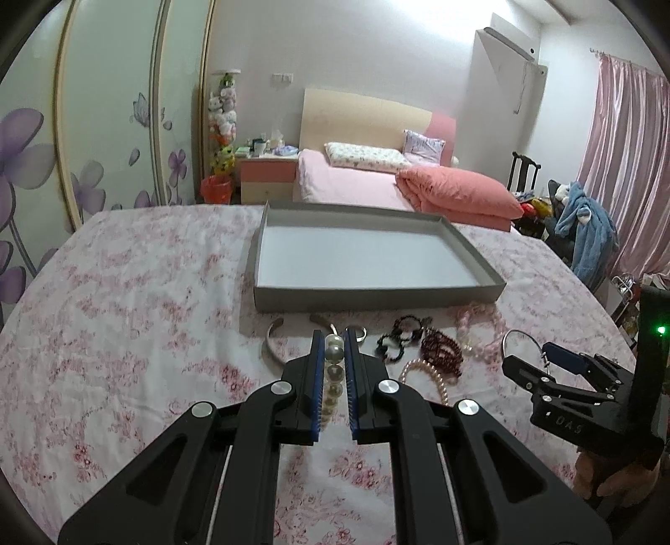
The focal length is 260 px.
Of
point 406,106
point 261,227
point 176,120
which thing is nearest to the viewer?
point 261,227

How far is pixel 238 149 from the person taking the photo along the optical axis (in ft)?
5.94

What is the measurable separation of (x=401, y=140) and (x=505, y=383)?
2.32 meters

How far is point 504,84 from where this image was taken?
1802mm

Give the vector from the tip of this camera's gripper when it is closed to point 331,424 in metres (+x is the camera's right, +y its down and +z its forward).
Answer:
(-0.002, 0.081, 0.043)

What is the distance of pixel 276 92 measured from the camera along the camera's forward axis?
5.682 ft

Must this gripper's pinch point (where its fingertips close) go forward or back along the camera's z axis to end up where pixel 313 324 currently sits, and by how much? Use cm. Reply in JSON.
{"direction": "forward", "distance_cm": 12.4}

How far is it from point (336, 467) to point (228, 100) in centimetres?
218.0

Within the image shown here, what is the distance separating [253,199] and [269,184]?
18.9 centimetres

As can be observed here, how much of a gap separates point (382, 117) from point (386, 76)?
407 millimetres

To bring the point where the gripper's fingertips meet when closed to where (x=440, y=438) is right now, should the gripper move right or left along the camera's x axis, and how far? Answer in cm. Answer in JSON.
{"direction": "right", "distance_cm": 3.1}

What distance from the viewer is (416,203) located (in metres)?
1.37

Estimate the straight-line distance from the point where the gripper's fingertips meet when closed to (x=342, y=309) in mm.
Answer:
139

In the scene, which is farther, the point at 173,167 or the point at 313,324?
the point at 173,167

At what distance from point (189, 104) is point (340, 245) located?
76.00 inches

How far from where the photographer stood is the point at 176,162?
143.4 centimetres

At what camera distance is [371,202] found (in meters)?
1.34

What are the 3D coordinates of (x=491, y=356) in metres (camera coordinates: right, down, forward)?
(0.178, 0.095, 0.242)

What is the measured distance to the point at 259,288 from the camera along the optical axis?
23.5 cm

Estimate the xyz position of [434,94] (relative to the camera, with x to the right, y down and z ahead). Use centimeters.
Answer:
(95.4, -169.0, 189.2)

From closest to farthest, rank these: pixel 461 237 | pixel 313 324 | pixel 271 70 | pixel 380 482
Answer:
pixel 380 482 < pixel 313 324 < pixel 461 237 < pixel 271 70

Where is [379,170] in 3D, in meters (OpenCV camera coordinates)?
(0.336, -0.753, 1.804)

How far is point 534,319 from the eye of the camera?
301mm

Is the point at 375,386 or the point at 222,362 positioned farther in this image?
the point at 222,362

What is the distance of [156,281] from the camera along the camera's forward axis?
0.855ft

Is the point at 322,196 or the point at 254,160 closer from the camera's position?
the point at 322,196

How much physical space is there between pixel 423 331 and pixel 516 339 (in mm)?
143
